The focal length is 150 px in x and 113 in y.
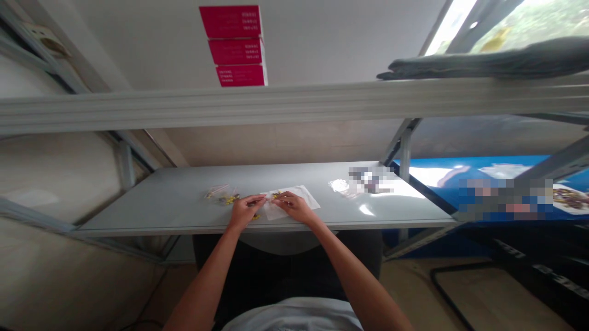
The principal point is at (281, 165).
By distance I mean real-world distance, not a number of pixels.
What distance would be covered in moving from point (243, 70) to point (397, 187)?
69.9cm

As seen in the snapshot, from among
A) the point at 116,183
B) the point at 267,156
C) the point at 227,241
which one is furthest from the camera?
the point at 267,156

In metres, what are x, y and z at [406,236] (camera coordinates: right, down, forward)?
(0.525, 0.394, 0.618)

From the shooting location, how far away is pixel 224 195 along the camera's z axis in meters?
0.527

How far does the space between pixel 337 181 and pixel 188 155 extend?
0.875 meters

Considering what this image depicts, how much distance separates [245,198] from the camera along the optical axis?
43.3 cm

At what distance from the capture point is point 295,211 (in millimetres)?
399

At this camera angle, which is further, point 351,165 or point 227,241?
point 351,165

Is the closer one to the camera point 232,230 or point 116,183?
point 232,230

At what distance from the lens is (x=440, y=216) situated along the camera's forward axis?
0.431m

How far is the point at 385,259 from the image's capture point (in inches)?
28.73

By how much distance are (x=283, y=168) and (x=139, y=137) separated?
2.274 feet

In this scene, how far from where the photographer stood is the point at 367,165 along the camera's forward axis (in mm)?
679

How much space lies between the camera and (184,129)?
0.796 metres

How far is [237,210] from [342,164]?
50.5 centimetres

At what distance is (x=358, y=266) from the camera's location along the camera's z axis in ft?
1.017

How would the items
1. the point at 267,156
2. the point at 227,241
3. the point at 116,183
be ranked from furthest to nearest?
the point at 267,156 > the point at 116,183 > the point at 227,241

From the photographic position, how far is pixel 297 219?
39.5 centimetres

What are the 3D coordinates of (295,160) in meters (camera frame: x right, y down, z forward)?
(0.105, -0.063, 1.084)

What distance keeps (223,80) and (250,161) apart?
0.719m

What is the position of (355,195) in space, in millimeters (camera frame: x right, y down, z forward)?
(251, 132, 499)

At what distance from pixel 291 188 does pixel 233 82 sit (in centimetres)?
46.0
